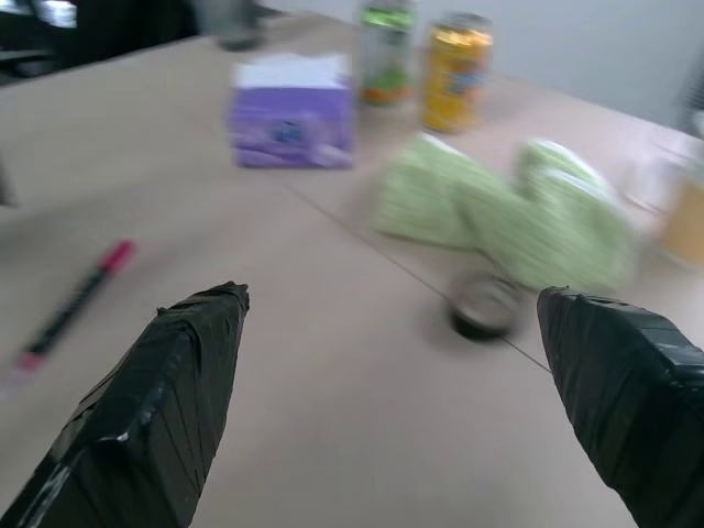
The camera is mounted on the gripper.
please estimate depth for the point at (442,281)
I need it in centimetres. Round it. Somewhere near 33 centimetres.
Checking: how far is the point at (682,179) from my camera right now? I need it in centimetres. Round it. Looks like 31 centimetres.
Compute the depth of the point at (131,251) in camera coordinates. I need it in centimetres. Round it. About 36 centimetres.
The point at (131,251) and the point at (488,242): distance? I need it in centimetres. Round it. About 29 centimetres.
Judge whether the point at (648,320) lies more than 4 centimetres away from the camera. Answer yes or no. yes
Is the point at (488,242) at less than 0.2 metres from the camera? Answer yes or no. no
